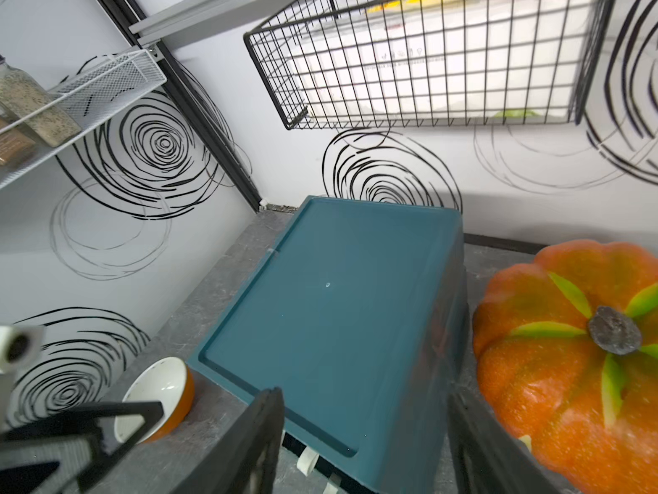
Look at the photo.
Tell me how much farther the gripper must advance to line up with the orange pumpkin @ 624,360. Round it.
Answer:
10 centimetres
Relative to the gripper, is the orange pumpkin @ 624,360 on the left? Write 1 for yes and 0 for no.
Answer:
0
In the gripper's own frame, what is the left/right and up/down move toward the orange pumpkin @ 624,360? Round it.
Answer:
21 centimetres right, then 10 centimetres down
